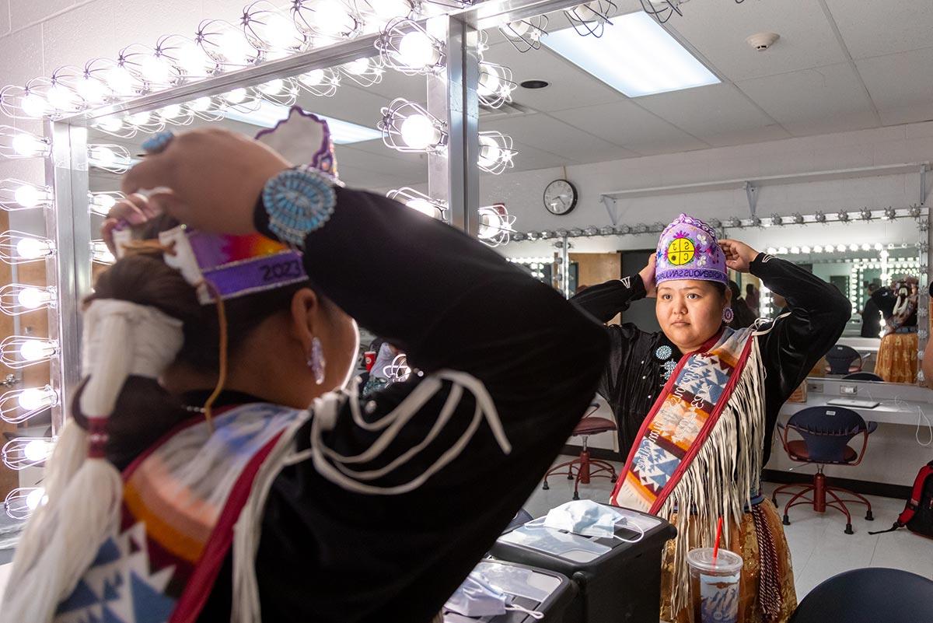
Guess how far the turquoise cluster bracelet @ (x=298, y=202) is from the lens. Roughly 81.8 centimetres from the viewpoint.
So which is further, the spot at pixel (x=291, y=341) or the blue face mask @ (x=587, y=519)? The blue face mask @ (x=587, y=519) is more distant.
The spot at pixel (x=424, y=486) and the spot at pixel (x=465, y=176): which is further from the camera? It would be the spot at pixel (x=465, y=176).
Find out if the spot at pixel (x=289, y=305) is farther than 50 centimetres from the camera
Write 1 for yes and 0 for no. 1
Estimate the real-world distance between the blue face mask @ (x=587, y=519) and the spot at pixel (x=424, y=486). It's about 58.0 centimetres.
